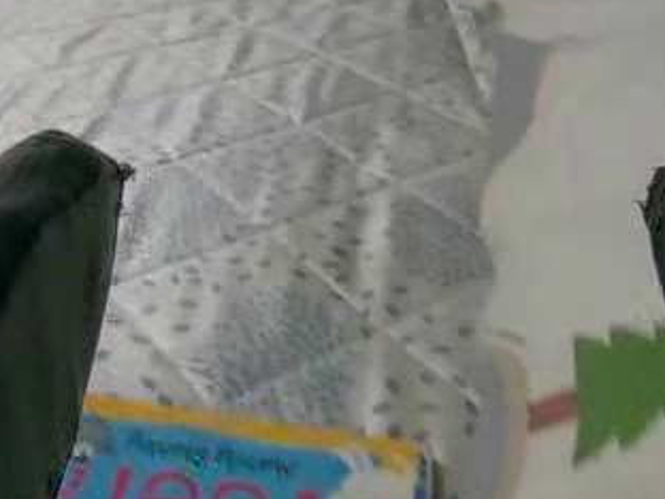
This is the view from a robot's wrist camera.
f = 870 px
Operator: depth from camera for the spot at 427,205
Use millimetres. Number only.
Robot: 534
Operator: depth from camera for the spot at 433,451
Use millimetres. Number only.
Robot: 378
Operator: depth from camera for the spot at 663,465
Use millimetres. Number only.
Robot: 218
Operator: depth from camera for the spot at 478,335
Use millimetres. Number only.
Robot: 439
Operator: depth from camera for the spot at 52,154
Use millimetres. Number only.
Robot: 89
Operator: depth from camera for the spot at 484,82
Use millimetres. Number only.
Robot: 689
